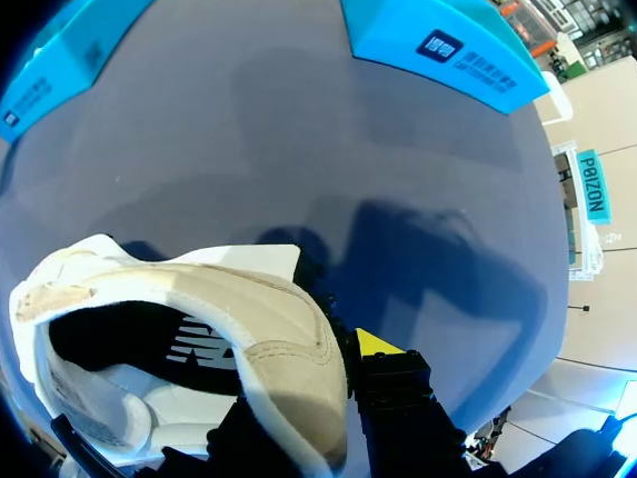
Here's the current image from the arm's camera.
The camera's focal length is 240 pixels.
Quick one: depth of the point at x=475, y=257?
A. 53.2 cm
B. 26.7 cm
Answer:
B.
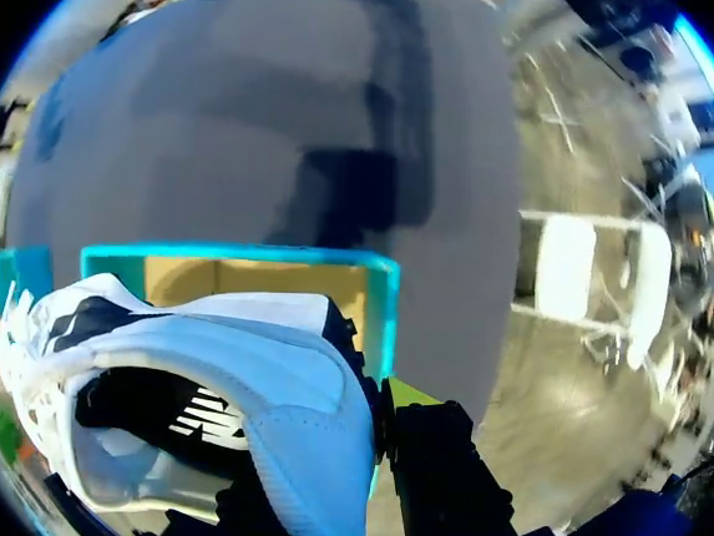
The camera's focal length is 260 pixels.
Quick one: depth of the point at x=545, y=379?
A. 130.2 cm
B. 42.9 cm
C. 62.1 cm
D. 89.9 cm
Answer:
A.
